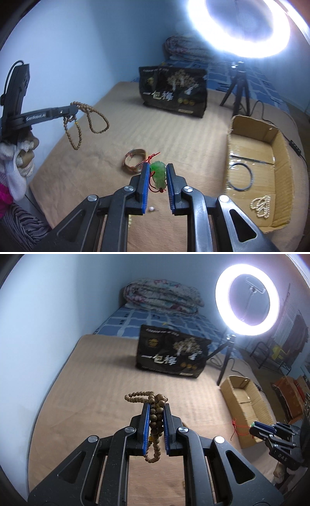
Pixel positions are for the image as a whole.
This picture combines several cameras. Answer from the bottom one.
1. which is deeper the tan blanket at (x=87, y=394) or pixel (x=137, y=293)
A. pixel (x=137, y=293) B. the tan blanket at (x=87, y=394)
A.
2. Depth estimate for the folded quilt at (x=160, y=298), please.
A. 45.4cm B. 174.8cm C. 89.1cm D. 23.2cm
C.
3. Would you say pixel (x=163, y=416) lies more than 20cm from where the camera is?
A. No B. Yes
A.
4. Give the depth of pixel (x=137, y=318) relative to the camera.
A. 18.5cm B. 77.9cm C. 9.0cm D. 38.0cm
B.
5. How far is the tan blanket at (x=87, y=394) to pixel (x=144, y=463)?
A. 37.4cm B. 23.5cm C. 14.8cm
B.
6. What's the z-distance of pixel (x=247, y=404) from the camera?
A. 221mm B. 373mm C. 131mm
B.
